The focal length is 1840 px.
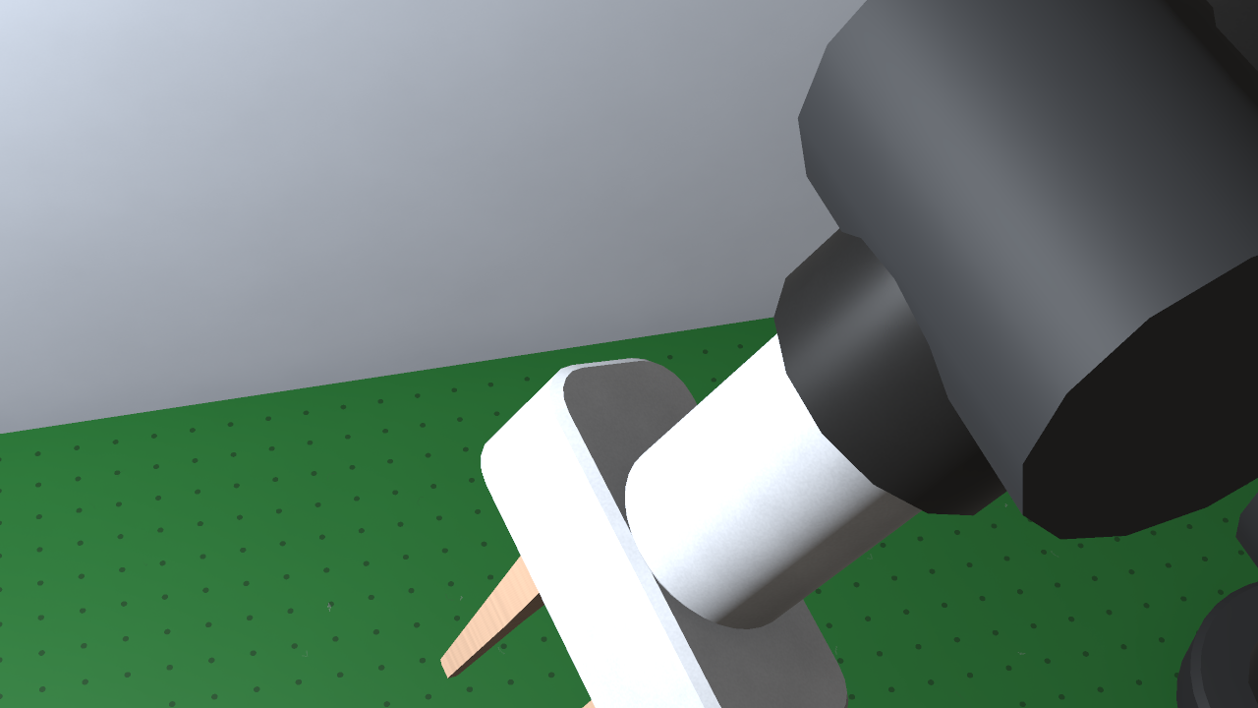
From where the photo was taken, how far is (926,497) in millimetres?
438

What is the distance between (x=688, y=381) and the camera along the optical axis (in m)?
1.060

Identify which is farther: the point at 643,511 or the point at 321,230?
the point at 321,230

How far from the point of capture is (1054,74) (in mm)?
386

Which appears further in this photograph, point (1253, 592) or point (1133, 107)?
point (1253, 592)

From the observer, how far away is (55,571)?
0.971m

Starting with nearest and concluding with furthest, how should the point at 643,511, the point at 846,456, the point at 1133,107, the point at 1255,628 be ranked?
the point at 1133,107 → the point at 846,456 → the point at 643,511 → the point at 1255,628

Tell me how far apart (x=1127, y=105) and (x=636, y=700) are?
21.3 centimetres

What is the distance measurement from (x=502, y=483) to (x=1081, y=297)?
211mm

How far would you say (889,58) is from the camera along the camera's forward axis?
1.347ft

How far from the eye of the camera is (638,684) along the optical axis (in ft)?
1.627

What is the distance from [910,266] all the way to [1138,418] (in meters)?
0.059

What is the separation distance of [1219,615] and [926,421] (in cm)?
57.2

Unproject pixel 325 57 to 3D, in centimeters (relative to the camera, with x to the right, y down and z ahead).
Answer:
(-14.2, -13.9, 86.2)

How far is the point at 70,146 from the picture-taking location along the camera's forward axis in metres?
0.872

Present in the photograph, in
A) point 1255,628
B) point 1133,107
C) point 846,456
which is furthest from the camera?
point 1255,628

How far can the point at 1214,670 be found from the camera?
91.3cm

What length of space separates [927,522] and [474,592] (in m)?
0.249

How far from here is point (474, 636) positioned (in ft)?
1.902

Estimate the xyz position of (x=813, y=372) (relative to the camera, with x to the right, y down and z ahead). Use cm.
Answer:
(4.3, 0.4, 43.5)

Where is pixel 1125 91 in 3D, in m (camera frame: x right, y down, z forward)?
(0.102, -0.054, 0.379)

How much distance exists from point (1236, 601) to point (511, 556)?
375mm
